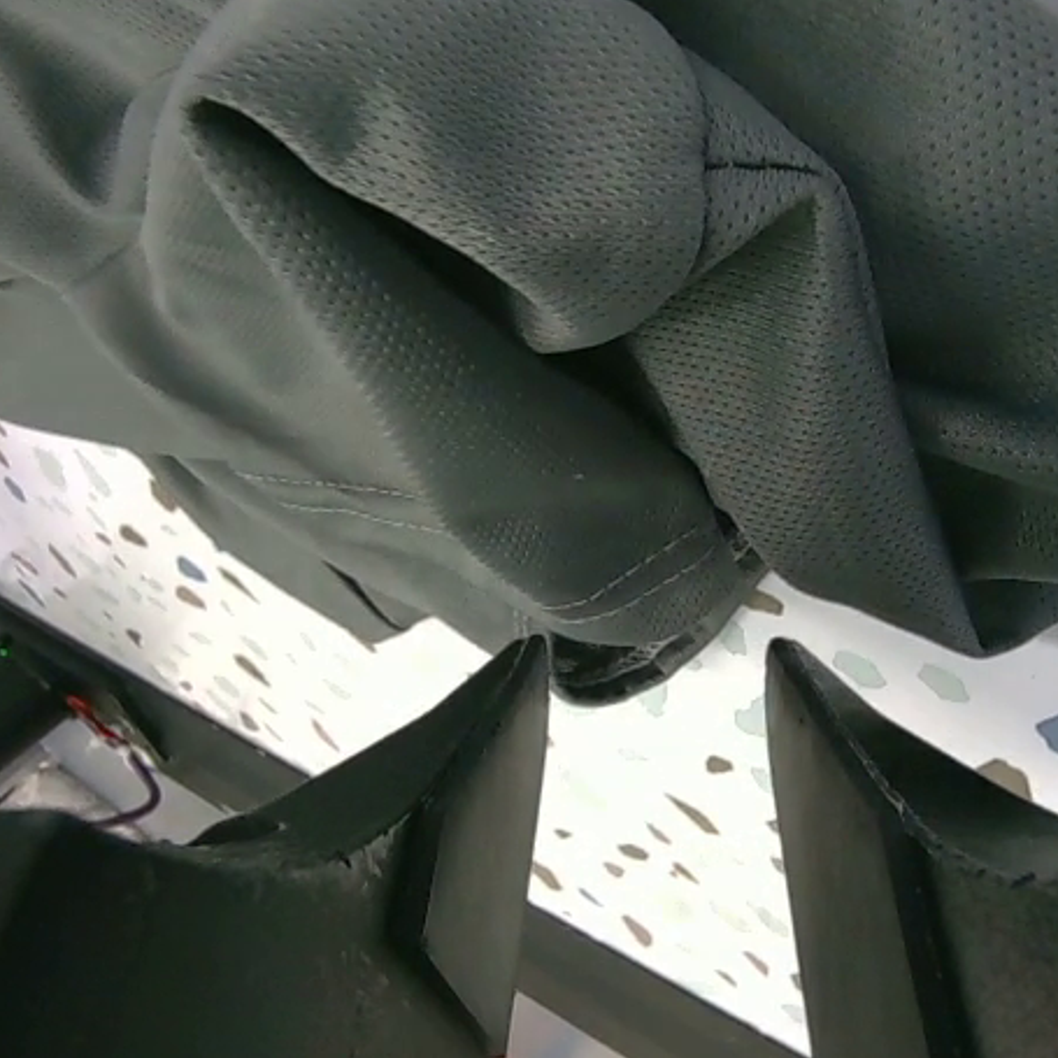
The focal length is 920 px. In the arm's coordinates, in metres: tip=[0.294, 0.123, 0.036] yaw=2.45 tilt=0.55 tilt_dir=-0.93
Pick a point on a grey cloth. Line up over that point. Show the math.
Grey cloth: at (998, 422)
Spot straight below the gripper: (654, 656)
Offset right in the image ≈ 0.039 m
Offset up in the image ≈ 0.056 m
Image right, in the arm's axes = (cos(yaw), sin(yaw)) = (cos(2.45), sin(2.45)) = (-0.770, 0.638)
Image up, in the arm's axes = (-sin(yaw), cos(yaw)) = (-0.638, -0.770)
Move = offset right · image right + offset up · image up = 0.039 · (-0.770, 0.638) + 0.056 · (-0.638, -0.770) = (-0.066, -0.018) m
Goal = tip + move = (0.294, 0.123) + (-0.066, -0.018) = (0.228, 0.105) m
Length of the move = √((-0.066)² + (-0.018)²) = 0.068 m
Already lined up (within 0.02 m)? 0.068 ≥ 0.02, so no
